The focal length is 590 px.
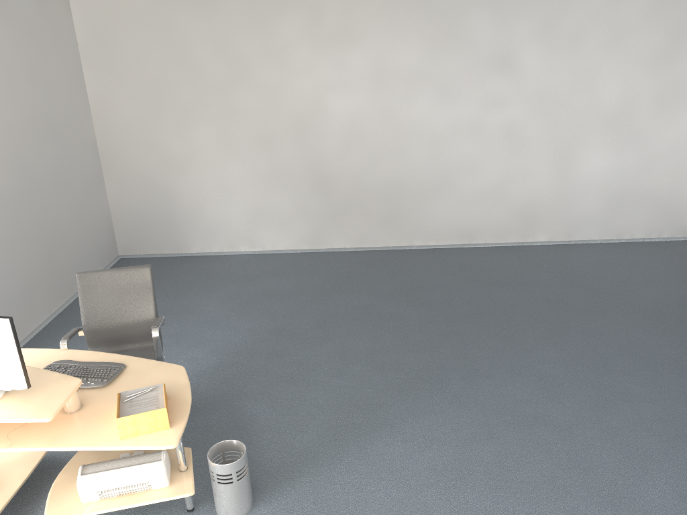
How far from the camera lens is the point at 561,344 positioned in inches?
190

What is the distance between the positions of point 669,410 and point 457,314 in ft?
6.29

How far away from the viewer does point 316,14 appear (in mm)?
6283

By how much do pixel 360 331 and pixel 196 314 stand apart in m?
1.64

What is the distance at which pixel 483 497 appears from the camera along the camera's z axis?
3.30 meters

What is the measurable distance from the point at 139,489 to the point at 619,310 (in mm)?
4264

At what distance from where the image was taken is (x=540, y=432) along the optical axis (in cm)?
380

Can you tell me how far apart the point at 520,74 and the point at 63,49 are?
4834 mm

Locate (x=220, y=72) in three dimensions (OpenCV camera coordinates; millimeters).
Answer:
(-1352, -2037, 6534)

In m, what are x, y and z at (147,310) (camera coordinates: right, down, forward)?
(-1.33, 0.36, 4.02)

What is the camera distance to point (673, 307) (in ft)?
17.6

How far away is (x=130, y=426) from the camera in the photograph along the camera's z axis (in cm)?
276

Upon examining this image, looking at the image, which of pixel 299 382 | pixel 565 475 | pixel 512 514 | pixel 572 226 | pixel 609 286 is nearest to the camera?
pixel 512 514

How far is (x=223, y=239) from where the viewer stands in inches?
284

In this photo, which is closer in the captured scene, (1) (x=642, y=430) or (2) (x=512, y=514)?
(2) (x=512, y=514)

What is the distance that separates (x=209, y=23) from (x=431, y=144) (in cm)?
274

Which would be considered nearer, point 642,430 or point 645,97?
point 642,430

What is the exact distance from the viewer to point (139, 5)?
6331 mm

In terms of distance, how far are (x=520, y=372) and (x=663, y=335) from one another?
1.38 meters

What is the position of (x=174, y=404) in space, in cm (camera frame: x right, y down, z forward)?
(-86, 75, 302)

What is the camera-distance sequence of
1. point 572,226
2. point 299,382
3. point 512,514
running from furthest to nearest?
point 572,226 > point 299,382 > point 512,514

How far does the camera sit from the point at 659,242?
692 cm

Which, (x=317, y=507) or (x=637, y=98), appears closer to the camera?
(x=317, y=507)
